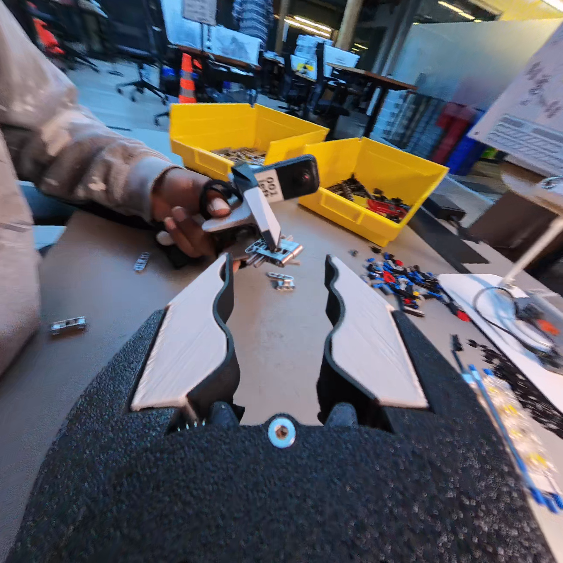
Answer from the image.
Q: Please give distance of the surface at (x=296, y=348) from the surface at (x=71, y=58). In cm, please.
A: 613.9 cm.
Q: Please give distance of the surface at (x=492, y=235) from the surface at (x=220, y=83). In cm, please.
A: 278.2 cm.
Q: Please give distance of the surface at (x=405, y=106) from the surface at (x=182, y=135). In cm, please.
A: 622.9 cm.
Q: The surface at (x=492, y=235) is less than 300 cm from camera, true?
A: Yes.
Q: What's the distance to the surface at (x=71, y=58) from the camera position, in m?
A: 3.803 m.
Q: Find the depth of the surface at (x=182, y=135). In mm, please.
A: 462 mm.
